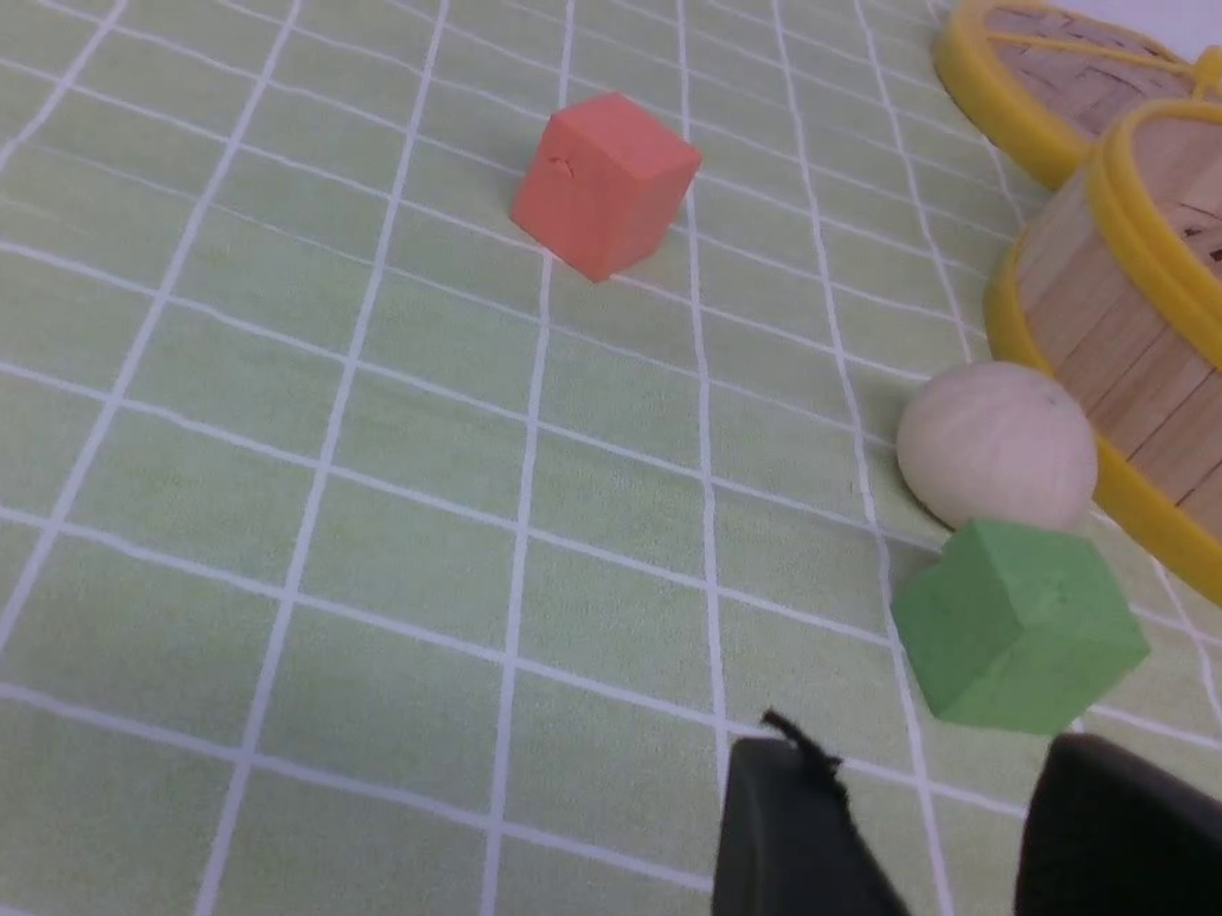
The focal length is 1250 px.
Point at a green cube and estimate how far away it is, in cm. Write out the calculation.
Pixel: (1015, 642)
Edge pixels: (921, 689), (1108, 564)
Apparent span = √((1108 - 921)² + (689 - 564)²) = 225 px
Real span ≈ 5.1 cm
Distance = focal length × real span / apparent span = 1250 × 5.1 / 225 = 28.3 cm
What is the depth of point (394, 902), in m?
0.216
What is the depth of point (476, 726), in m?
0.247
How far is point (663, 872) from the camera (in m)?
0.238
